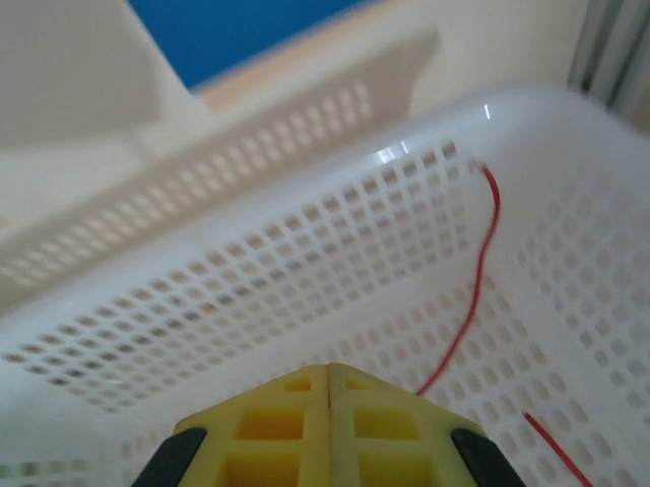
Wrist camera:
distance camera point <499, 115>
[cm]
17.4cm
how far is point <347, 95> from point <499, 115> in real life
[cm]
10.0cm
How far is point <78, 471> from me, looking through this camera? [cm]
23.6cm
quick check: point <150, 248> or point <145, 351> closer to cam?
Point <150, 248>
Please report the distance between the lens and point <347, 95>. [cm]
24.5cm
